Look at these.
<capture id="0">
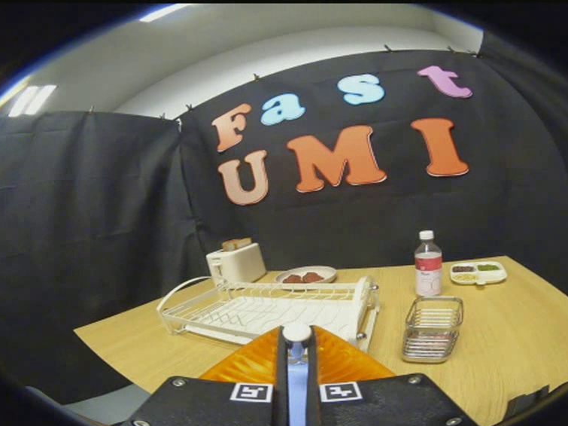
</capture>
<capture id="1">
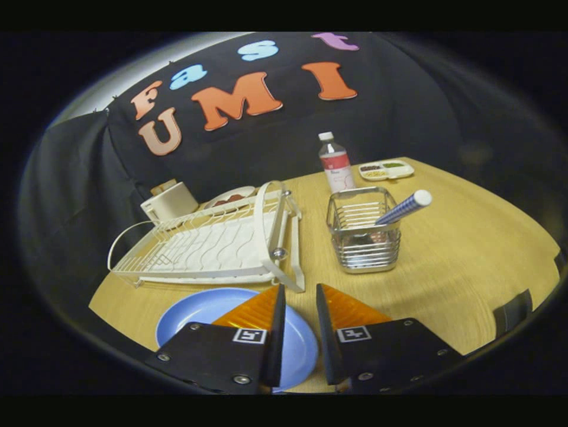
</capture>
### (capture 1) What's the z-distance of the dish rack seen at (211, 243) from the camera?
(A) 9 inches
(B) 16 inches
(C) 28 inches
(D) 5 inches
B

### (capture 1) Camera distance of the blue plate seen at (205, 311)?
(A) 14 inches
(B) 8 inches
B

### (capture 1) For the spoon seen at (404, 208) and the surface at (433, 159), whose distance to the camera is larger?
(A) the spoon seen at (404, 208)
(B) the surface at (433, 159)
B

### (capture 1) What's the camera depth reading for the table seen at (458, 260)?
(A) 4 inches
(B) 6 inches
B

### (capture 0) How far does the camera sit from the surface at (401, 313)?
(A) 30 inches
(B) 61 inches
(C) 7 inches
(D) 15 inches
D

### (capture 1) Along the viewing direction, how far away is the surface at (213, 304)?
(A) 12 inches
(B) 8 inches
B

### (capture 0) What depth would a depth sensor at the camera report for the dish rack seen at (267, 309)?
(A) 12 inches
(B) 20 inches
B

